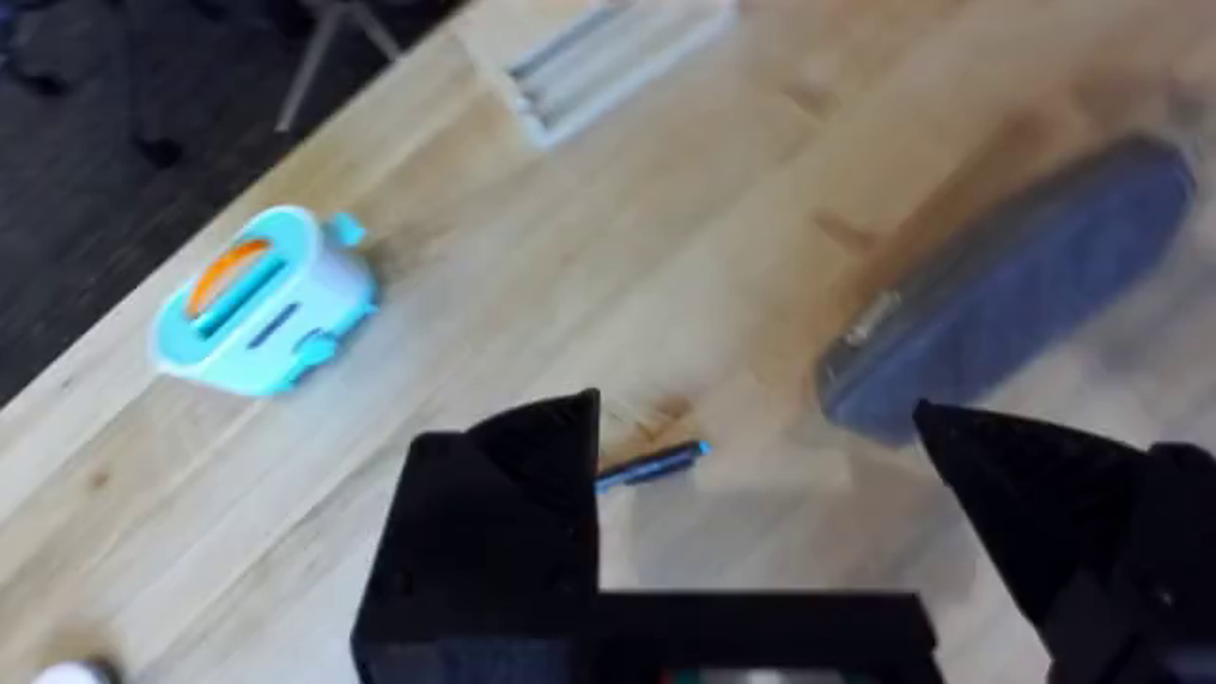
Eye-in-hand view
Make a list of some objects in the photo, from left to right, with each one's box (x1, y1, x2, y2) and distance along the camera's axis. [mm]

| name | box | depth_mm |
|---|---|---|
| turquoise toy toaster | [152, 205, 376, 395] | 472 |
| blue pen | [595, 441, 711, 492] | 444 |
| dark gray pencil case | [817, 135, 1195, 445] | 357 |

